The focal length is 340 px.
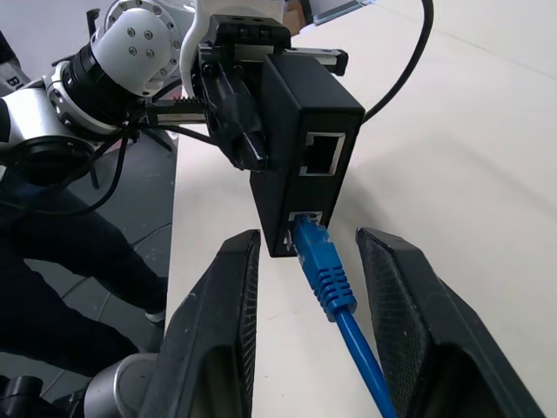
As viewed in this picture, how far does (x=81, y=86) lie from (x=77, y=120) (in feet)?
0.091

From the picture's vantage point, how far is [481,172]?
10.60 inches

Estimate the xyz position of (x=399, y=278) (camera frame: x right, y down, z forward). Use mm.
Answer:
(25, 14, 69)

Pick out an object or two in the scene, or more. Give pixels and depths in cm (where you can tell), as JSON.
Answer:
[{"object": "small flat matte-black box", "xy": [305, 144], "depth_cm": 11.3}, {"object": "thin bright-blue Ethernet cable", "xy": [336, 295]}]

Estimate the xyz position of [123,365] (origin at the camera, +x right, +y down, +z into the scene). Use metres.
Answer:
(-0.157, 0.163, 0.351)

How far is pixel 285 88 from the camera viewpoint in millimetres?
116

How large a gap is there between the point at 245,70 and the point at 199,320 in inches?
4.90

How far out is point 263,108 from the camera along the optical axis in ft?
0.438

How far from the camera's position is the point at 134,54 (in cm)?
22.3

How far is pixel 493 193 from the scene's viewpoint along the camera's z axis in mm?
252

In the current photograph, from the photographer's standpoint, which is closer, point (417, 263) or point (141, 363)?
point (417, 263)

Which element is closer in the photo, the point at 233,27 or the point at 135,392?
the point at 233,27

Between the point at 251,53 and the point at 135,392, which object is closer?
the point at 251,53

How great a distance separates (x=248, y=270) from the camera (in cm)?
7.3

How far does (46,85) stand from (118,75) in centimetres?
7.2

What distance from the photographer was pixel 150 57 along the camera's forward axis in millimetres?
224

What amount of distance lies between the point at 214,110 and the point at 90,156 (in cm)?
18.7

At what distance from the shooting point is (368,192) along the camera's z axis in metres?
0.290
